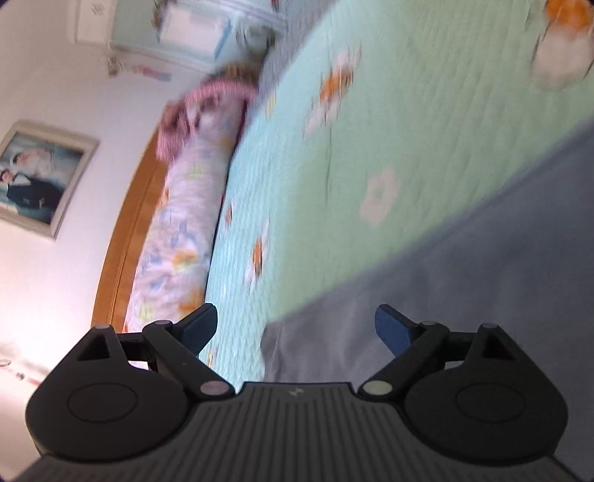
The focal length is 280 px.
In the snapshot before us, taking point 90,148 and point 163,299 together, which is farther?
point 90,148

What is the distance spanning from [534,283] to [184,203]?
108.3 cm

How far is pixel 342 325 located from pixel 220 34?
257.6 centimetres

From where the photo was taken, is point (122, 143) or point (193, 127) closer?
point (193, 127)

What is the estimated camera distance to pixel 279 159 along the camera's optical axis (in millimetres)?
562

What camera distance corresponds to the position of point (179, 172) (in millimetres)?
1063

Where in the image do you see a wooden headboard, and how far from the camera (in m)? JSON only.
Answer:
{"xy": [123, 237], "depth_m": 1.278}

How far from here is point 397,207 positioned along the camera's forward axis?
0.218 m

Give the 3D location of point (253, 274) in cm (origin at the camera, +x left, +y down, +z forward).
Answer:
(8.9, 6.3, 52.3)

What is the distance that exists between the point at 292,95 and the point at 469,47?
0.521 m

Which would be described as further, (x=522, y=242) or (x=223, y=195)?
(x=223, y=195)

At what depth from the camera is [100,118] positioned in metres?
1.521

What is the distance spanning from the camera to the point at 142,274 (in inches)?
36.16

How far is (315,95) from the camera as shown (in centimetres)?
47.5

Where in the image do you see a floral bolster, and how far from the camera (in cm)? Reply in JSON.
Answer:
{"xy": [182, 223], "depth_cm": 97.7}

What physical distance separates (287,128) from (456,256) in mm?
521

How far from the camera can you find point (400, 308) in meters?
0.173

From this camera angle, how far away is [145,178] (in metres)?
1.430

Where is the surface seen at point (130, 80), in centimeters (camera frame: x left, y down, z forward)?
(142.1, -135.9, 171.8)
